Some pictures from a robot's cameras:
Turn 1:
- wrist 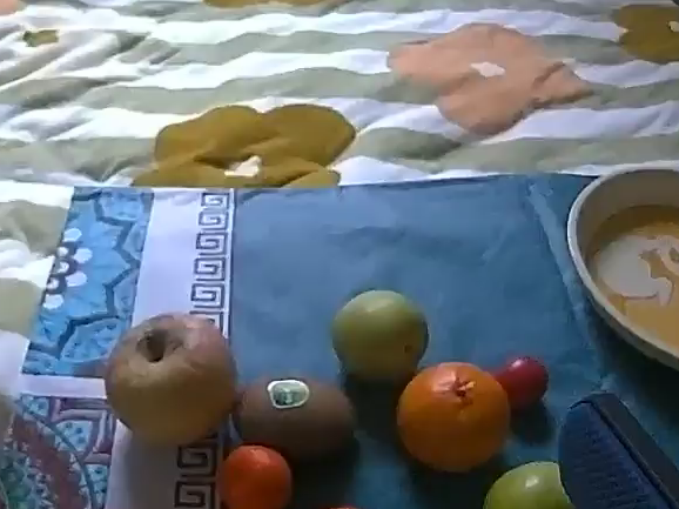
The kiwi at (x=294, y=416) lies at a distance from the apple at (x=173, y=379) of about 7 centimeters.
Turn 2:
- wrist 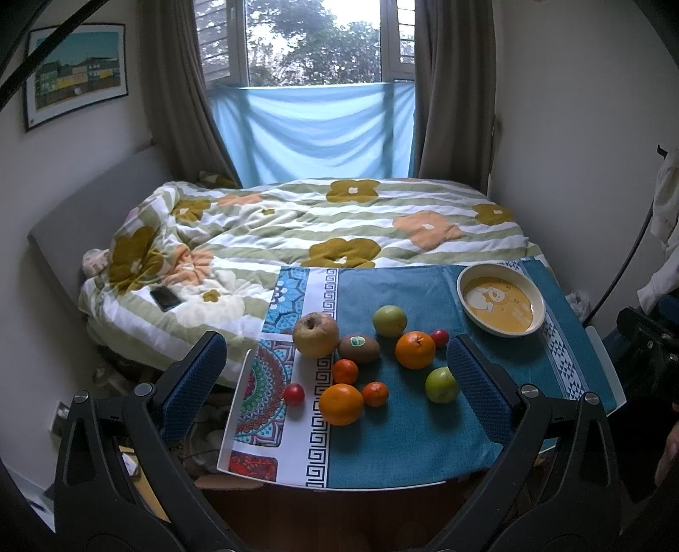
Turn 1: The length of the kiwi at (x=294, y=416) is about 6 centimeters.
